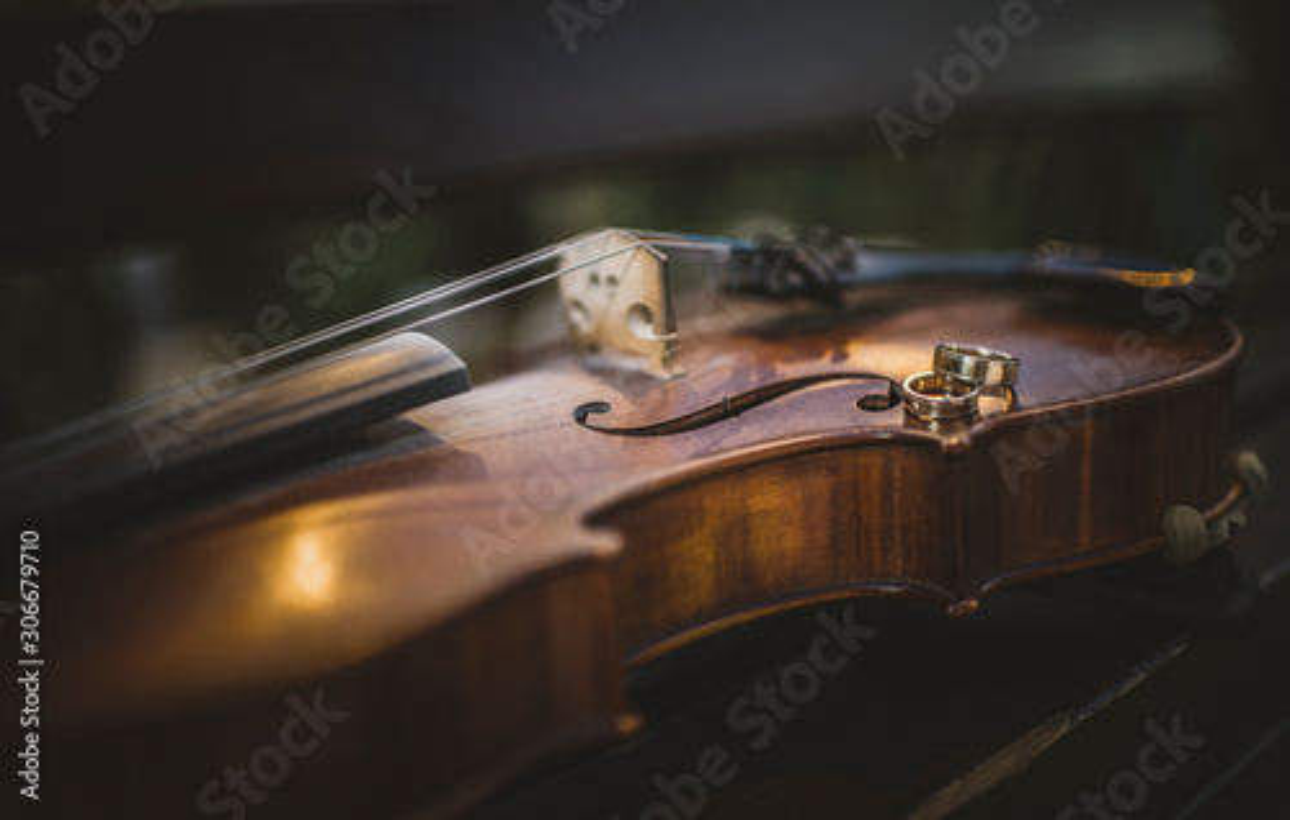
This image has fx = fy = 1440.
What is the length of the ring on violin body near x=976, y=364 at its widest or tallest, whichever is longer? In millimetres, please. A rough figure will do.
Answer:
Around 20 mm
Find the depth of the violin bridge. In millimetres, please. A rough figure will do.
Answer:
Around 351 mm
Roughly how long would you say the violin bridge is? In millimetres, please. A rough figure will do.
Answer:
Around 39 mm
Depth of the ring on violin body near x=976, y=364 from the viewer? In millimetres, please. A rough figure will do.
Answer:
Around 322 mm
